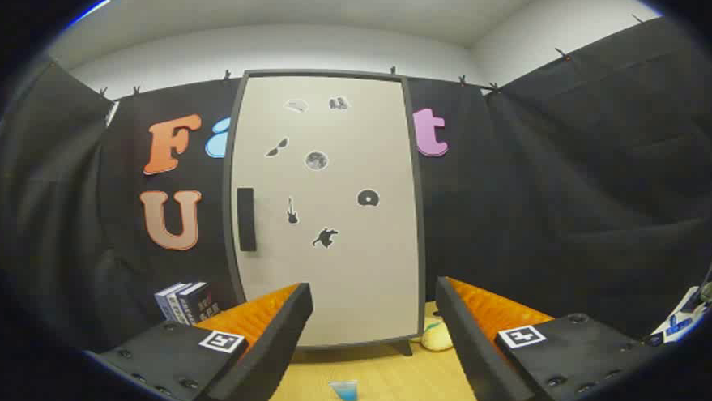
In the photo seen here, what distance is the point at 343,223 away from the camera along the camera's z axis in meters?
0.510

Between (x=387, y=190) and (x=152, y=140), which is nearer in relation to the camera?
(x=387, y=190)

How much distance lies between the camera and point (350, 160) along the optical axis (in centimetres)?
52.7

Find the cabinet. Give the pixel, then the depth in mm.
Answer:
(326, 209), 506 mm

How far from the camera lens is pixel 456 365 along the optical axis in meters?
0.439

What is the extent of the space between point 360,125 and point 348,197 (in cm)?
17.6

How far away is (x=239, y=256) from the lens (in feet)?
1.515

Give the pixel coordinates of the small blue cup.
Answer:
[344,390]

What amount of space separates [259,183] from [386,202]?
0.834 ft

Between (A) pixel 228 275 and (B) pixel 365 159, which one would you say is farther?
(A) pixel 228 275

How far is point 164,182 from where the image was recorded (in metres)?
0.913

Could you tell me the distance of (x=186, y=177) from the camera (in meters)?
0.939

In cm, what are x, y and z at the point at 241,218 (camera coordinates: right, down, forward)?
(-21.1, 3.8, 45.9)

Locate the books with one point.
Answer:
(185, 302)

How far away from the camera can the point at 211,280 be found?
89.2cm

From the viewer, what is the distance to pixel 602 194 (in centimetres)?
66.1

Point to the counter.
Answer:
(407, 388)

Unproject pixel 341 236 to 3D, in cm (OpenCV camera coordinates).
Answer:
(-2.9, 7.9, 50.7)

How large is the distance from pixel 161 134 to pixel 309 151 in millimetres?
941

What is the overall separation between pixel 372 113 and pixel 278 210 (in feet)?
1.003
